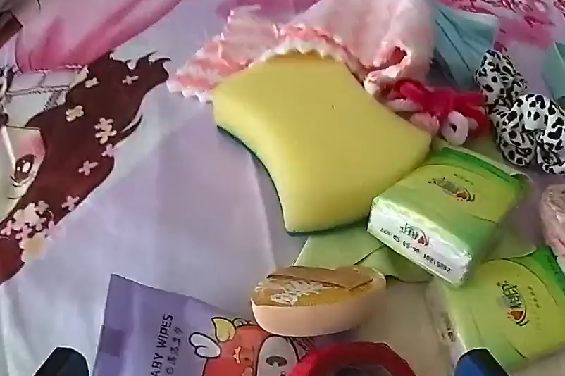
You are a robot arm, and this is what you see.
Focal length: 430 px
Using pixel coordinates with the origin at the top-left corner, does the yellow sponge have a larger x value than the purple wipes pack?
Yes
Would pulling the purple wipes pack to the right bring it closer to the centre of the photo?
Yes
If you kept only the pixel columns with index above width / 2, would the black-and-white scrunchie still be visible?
Yes
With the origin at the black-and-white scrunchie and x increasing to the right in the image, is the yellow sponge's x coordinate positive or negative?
Negative
